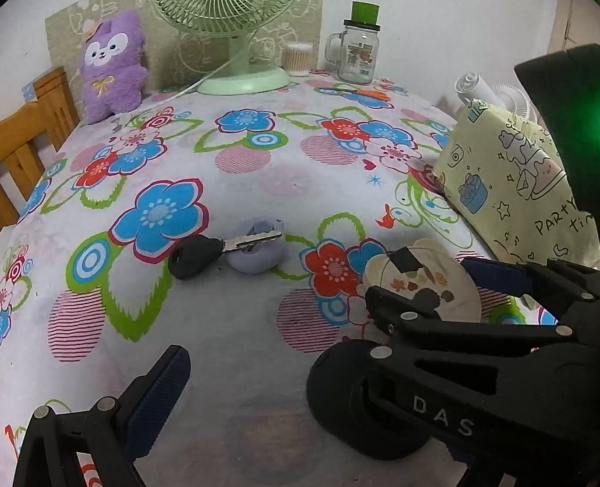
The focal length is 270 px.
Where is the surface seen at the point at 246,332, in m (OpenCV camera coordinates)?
(-0.029, 0.047, 0.134)

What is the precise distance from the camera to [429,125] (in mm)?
356

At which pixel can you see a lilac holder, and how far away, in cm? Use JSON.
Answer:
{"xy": [255, 253], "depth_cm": 15.7}

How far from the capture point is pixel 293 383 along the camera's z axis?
11.8 cm

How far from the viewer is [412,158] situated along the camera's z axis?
0.890 feet

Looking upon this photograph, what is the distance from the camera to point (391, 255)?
0.163 m

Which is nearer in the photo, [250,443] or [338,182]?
[250,443]

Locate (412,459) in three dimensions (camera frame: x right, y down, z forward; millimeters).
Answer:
(57, 105, 91)

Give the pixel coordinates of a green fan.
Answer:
(244,25)

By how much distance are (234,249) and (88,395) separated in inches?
5.01

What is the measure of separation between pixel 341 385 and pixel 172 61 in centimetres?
61.4

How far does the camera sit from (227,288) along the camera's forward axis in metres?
0.151

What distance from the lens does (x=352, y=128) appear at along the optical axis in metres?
0.306

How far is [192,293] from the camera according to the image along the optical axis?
147 millimetres

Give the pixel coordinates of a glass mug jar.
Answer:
(359, 46)

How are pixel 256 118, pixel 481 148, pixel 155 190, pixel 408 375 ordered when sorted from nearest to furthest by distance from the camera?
pixel 408 375, pixel 481 148, pixel 155 190, pixel 256 118

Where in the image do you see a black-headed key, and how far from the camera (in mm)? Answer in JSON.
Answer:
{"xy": [213, 251], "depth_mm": 157}

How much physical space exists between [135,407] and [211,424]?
5.3cm

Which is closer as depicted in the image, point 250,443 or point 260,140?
point 250,443

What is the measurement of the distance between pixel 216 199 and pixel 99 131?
325 millimetres

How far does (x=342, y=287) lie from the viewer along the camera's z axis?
156 mm

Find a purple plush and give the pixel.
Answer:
(111, 68)
